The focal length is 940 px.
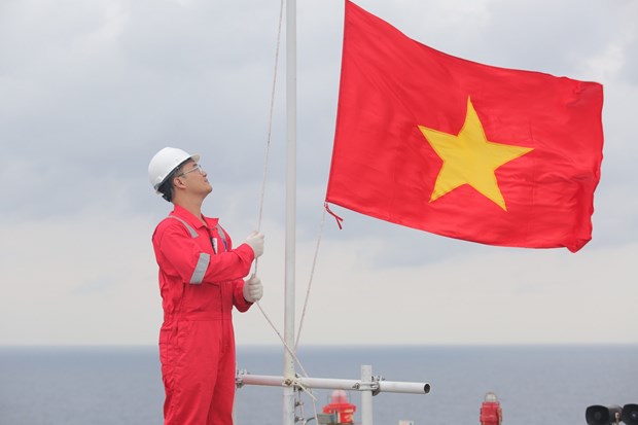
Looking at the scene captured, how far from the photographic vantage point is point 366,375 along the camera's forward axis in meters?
6.46

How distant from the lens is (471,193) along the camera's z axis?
7.87m

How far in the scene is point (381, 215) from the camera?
734 cm

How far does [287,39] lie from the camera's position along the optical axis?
281 inches

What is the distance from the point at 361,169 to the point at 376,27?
4.08ft

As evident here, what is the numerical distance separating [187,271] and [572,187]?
3.79 metres

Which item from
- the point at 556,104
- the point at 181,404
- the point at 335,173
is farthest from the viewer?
the point at 556,104

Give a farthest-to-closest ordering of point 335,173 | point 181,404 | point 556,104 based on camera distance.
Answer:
point 556,104 → point 335,173 → point 181,404

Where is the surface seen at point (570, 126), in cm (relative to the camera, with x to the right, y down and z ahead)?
(225, -77, 838)

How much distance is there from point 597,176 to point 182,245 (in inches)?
159

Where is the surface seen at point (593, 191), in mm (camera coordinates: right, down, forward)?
(2404, -180, 8219)

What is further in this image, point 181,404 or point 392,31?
point 392,31

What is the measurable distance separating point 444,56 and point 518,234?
1.66 meters

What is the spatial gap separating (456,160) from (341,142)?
1221mm

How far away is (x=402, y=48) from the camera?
7848mm

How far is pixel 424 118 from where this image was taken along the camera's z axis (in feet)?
25.8

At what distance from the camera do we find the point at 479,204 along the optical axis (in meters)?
7.85

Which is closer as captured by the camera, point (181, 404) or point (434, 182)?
point (181, 404)

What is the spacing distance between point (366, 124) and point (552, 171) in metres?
1.83

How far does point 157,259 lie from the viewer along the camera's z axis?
622 centimetres

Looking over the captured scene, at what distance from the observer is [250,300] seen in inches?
256

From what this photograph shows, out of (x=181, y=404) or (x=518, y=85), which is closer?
(x=181, y=404)

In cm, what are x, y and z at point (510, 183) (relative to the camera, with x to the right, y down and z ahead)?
(165, -25, 808)
